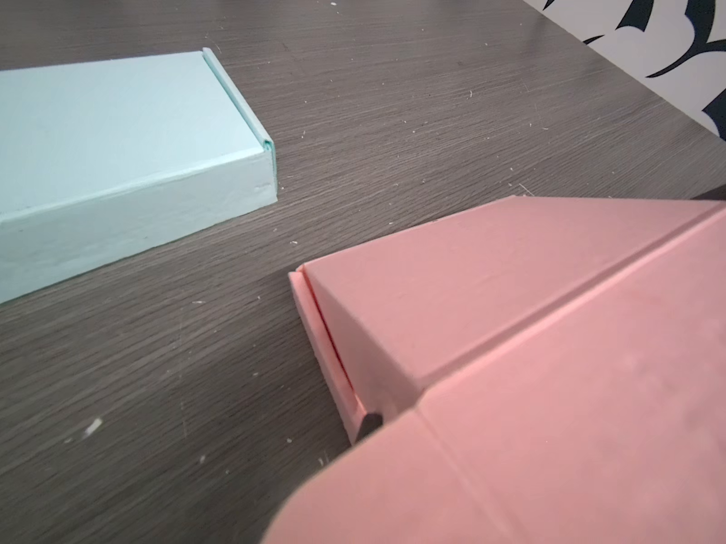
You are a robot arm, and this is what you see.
Tell me if point <223, 44> is beyond 53 centimetres from the camera.
no
How far away from the viewer does point <229, 419> sit? Reply in plain English.
It's 14.7 centimetres away.
Range to point <303, 234>? Reply in plain English.
About 20.2 centimetres from the camera.
How far away does point <467, 45> sit from the point where this was shot? Reply in plain English.
Roughly 38.6 centimetres from the viewpoint.
distance from point <718, 396> to point <223, 44>? Reply in plain English.
38.2 centimetres
What's the camera depth reading for point <77, 291>? Reply in plain English.
16.4 centimetres or so.
